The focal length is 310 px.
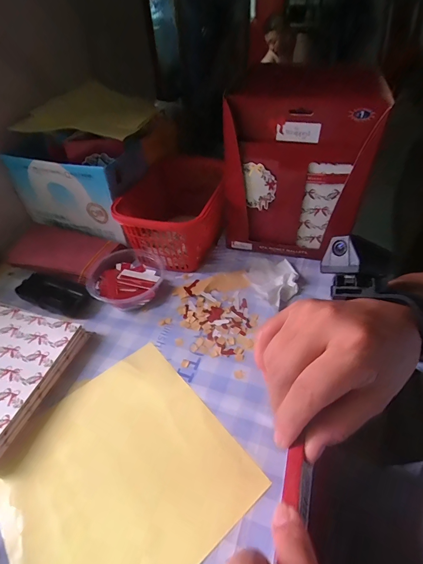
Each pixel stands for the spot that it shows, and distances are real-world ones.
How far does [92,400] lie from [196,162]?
43.3 centimetres

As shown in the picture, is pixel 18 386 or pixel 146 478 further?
pixel 18 386

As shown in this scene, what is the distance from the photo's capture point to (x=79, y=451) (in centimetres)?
32.9

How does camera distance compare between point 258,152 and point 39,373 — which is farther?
point 258,152

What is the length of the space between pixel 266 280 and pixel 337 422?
0.320 m

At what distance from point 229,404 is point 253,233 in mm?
282

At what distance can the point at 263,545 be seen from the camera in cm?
27.0

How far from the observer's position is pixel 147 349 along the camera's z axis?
420 millimetres

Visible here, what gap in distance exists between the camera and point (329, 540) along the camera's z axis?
1.119 feet

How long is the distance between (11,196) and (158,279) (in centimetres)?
33.7

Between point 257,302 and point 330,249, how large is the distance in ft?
0.754

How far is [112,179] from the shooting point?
1.614ft

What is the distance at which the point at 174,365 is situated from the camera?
40.3 cm

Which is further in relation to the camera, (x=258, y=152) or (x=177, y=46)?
(x=177, y=46)

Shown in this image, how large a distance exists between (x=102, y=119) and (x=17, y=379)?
1.353ft

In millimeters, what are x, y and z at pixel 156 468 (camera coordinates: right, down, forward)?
(-56, 190, 319)

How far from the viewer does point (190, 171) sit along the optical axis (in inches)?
23.17

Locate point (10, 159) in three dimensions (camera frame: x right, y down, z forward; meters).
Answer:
(-0.331, -0.203, 0.517)

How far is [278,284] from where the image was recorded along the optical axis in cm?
47.9

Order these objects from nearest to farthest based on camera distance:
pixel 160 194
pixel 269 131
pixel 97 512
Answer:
pixel 97 512 < pixel 269 131 < pixel 160 194

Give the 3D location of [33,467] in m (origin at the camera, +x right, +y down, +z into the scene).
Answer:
(-0.180, 0.188, 0.318)

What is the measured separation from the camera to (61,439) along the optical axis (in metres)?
0.339

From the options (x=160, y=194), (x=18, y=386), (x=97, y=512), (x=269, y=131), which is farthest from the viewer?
(x=160, y=194)
